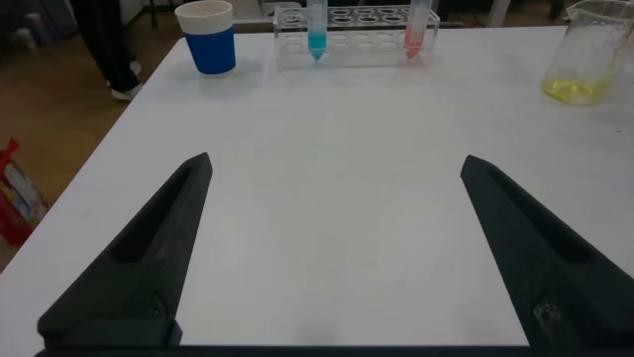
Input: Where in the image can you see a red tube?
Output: 416,29
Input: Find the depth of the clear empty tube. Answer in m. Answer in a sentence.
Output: I don't see a clear empty tube.
